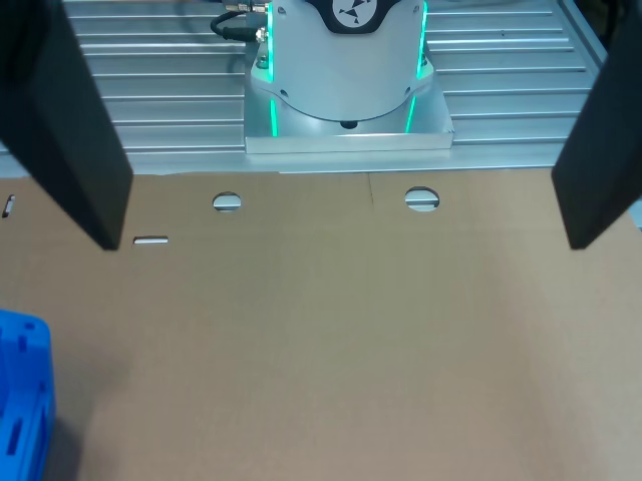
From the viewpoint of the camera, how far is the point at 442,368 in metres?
0.44

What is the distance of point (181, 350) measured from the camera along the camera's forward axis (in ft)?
1.44

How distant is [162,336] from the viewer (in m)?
0.45

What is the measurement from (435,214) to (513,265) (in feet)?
0.26

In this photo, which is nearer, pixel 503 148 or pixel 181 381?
pixel 181 381

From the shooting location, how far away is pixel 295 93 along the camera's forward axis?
22.85 inches

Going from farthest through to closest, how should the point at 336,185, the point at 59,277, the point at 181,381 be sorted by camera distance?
the point at 336,185, the point at 59,277, the point at 181,381

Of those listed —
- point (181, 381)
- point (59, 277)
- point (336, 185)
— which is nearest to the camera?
point (181, 381)

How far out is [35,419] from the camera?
34.9 centimetres

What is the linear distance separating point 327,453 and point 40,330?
18.6cm

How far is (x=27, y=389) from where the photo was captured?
0.35 m

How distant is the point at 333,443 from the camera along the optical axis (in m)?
0.40

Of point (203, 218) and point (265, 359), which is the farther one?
point (203, 218)

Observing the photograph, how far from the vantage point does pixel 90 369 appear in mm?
426

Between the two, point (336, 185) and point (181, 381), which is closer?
point (181, 381)

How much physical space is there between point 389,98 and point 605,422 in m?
0.33

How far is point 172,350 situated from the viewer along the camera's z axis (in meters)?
0.44

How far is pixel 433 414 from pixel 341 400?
0.06m

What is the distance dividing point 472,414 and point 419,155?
261 mm

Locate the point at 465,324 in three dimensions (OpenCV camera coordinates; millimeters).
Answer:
(106, 64, 462)

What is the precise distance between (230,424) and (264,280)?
11.9 centimetres

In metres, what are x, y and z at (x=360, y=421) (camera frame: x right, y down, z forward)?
(0.024, 0.120, 0.408)

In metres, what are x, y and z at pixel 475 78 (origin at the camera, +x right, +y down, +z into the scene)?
(0.165, -0.174, 0.675)
